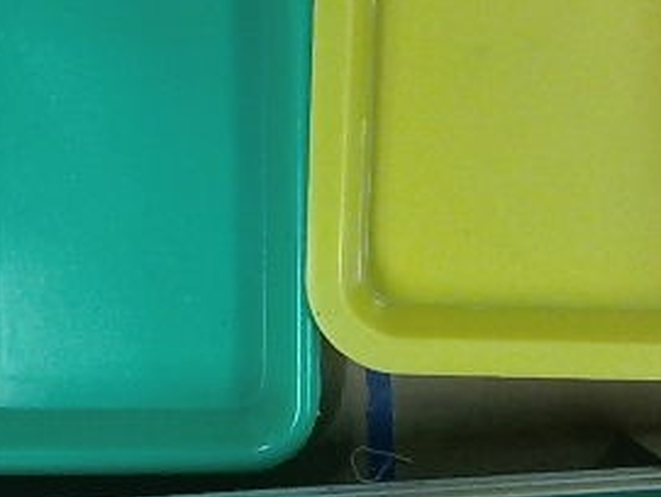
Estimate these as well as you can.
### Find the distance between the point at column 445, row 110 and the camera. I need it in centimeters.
45 centimeters

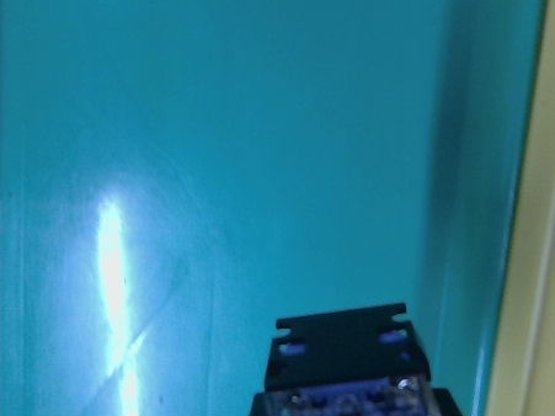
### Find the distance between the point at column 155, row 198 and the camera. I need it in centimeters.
26 centimeters

